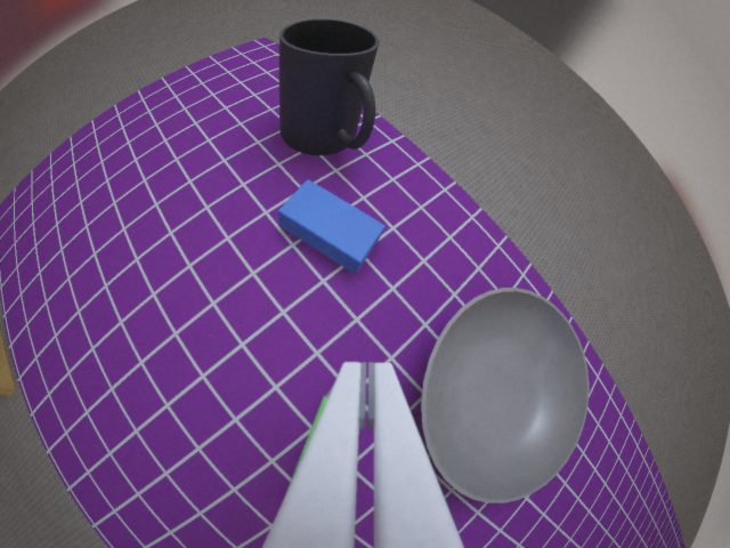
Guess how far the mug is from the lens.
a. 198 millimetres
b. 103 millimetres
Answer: a.
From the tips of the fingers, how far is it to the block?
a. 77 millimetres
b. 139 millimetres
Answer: b.
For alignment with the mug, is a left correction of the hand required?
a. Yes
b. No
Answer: a.
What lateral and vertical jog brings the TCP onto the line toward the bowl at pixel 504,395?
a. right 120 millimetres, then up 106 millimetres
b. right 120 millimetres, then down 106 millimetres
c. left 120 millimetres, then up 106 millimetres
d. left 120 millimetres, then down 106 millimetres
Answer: b.
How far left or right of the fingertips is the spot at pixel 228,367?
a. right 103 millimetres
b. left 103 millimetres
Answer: b.
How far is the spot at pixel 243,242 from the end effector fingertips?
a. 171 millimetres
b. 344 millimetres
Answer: a.
